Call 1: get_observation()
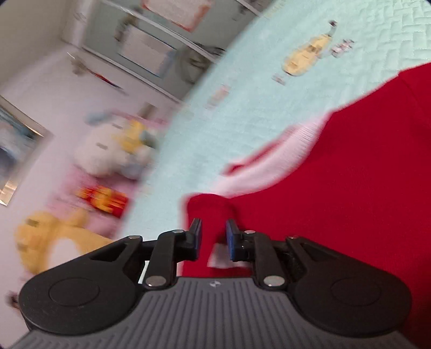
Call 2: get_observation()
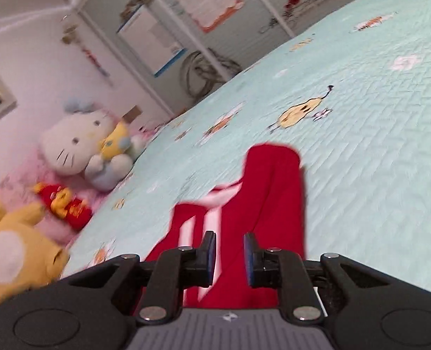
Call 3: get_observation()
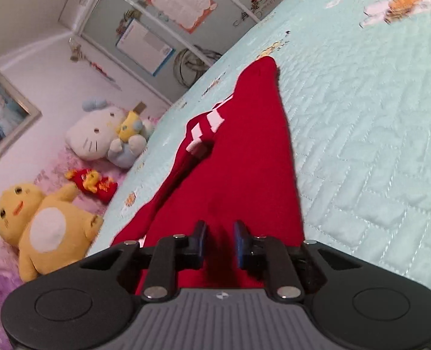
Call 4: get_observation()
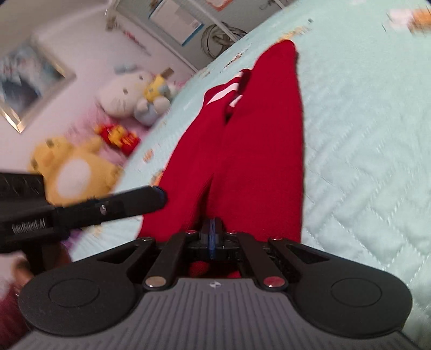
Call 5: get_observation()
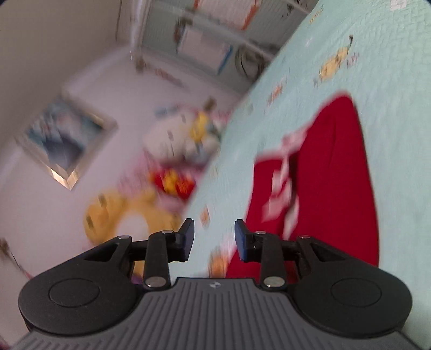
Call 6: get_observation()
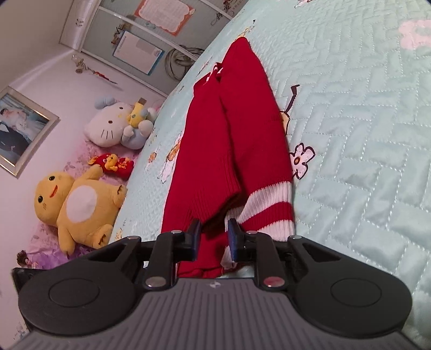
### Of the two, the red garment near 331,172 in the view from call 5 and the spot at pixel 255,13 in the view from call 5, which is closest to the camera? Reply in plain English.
Measured from the camera, the closer of the red garment near 331,172 in the view from call 5 and the spot at pixel 255,13 in the view from call 5 is the red garment near 331,172 in the view from call 5.

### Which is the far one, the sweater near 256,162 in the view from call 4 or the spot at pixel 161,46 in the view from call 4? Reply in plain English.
Of the pair the sweater near 256,162 in the view from call 4 and the spot at pixel 161,46 in the view from call 4, the one farther out is the spot at pixel 161,46 in the view from call 4.

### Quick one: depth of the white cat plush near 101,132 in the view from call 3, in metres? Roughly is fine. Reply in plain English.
Judging by eye, the white cat plush near 101,132 in the view from call 3 is 1.33 m from the camera.

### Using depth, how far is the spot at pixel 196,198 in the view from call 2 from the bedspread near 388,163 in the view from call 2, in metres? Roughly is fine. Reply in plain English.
The distance of the spot at pixel 196,198 in the view from call 2 from the bedspread near 388,163 in the view from call 2 is about 0.33 m.

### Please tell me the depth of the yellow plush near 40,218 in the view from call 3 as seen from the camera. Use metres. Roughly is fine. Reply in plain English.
The yellow plush near 40,218 in the view from call 3 lies at roughly 0.83 m from the camera.

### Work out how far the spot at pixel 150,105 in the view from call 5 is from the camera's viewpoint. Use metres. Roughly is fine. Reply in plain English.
The spot at pixel 150,105 in the view from call 5 is at a depth of 1.91 m.

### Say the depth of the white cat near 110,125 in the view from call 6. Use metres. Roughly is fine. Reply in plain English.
The white cat near 110,125 in the view from call 6 appears at a camera distance of 1.38 m.

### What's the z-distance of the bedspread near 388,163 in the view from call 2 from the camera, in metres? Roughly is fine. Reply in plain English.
In camera coordinates, the bedspread near 388,163 in the view from call 2 has a depth of 0.21 m.

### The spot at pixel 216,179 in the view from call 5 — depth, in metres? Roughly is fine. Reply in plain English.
In camera coordinates, the spot at pixel 216,179 in the view from call 5 has a depth of 0.83 m.

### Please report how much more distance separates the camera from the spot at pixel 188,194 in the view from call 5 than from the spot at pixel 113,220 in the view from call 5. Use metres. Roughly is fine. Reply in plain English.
The depth of the spot at pixel 188,194 in the view from call 5 exceeds that of the spot at pixel 113,220 in the view from call 5 by 0.30 m.

